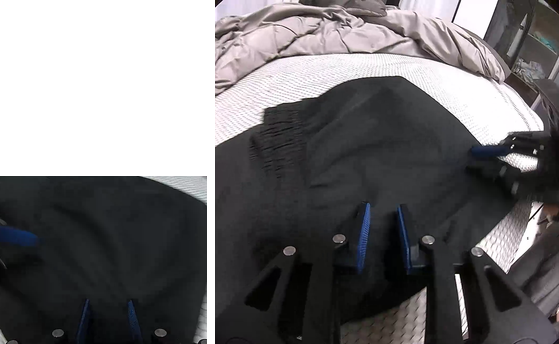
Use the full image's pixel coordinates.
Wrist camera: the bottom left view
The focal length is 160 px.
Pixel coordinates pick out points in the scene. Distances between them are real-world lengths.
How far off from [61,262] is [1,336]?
9.3 cm

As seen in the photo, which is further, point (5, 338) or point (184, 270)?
point (184, 270)

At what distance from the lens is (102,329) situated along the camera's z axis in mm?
113

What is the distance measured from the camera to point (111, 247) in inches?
6.01

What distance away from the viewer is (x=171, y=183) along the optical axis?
0.896 ft

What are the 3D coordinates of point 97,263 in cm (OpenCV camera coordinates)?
(-0.6, 0.3, 14.7)

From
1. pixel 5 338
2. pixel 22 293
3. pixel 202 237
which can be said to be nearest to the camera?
pixel 5 338

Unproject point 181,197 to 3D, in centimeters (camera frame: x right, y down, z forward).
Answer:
(12.5, -10.1, 21.5)

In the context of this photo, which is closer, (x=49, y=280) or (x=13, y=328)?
(x=13, y=328)

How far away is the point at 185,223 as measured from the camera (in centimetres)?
17.7

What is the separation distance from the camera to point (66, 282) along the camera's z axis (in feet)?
0.458

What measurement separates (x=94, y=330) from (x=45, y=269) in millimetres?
76

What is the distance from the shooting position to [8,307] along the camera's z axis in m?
0.124

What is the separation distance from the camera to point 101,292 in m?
0.131

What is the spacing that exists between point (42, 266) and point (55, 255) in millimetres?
17

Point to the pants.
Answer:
(114, 234)

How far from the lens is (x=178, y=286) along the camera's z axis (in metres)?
0.129

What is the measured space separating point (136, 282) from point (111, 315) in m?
0.036
